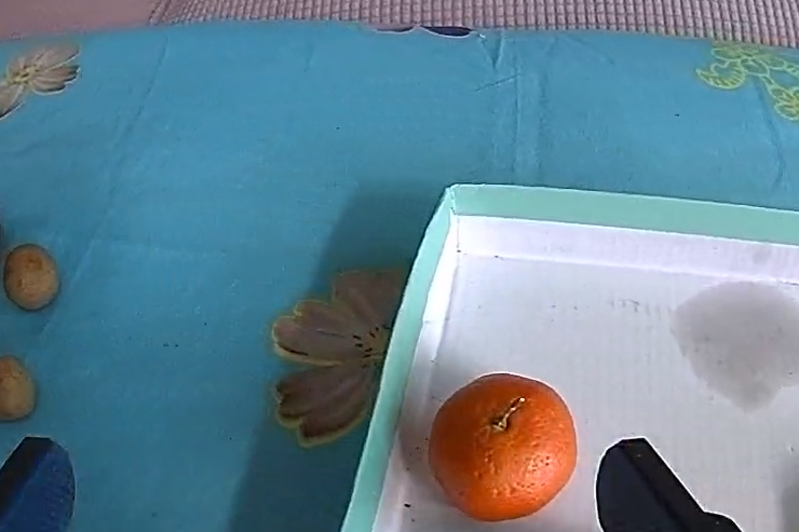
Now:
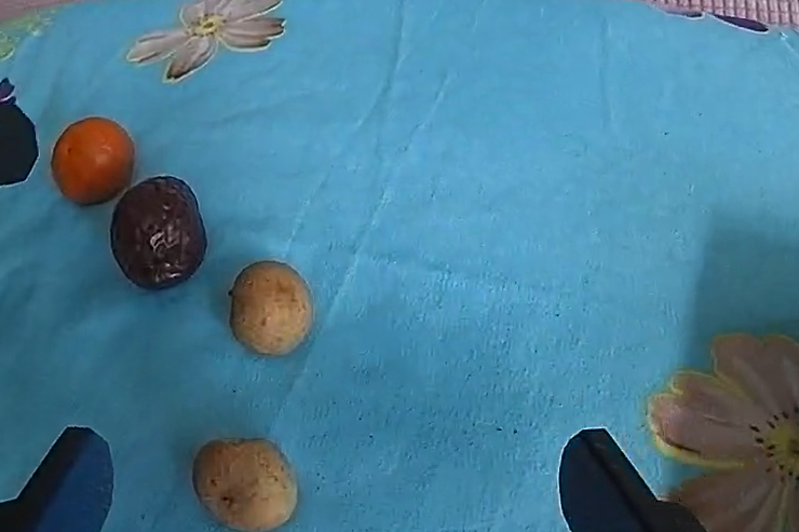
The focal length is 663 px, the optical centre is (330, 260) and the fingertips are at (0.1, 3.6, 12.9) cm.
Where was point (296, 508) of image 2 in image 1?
[34, 405]
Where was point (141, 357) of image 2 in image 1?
out of view
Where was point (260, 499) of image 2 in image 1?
[12, 400]
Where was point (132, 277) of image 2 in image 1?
out of view
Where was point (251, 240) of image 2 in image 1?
[32, 233]
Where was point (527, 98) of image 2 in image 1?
[238, 111]
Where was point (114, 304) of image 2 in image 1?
out of view
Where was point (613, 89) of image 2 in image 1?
[307, 98]
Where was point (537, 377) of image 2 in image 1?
[199, 309]
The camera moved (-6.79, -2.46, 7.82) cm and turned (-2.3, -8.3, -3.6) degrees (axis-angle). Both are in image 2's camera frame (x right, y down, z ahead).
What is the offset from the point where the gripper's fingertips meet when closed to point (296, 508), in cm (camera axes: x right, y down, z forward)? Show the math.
In image 1: (34, 405)
Lens distortion: too large to triangulate
Depth ≈ 15.7 cm
Right of the camera ≈ -0.8 cm
Down from the camera ≈ 6.2 cm
Offset = (right, down, depth) - fingertips = (-0.8, 6.2, 15.7) - (0.1, 3.6, 12.9) = (-0.9, 2.6, 2.8) cm
Would the fingertips close on that exact spot? no
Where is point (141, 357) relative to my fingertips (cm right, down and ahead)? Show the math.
In image 1: out of view, so can't triangulate
Depth ≈ 20.0 cm
Right of the camera ≈ -5.9 cm
Down from the camera ≈ 3.1 cm
Offset = (right, down, depth) - fingertips = (-5.9, 3.1, 20.0) - (0.1, 3.6, 12.9) = (-6.0, -0.5, 7.1) cm
Would the fingertips close on that exact spot? no
